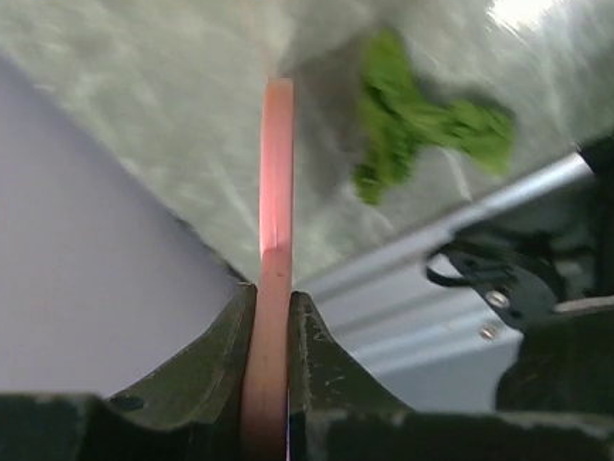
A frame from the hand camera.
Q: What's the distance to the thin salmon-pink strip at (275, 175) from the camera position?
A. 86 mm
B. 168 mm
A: B
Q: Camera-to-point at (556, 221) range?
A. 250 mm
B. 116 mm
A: A
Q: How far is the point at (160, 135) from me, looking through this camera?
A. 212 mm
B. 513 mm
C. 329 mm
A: C
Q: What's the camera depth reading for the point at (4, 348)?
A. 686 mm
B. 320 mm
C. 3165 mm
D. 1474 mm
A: B
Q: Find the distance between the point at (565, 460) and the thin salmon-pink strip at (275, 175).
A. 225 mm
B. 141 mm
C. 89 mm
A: B
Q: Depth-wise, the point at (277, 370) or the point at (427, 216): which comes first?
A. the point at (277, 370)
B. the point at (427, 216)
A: A
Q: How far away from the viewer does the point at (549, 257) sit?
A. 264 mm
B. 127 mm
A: A
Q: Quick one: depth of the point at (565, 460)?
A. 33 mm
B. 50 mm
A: A
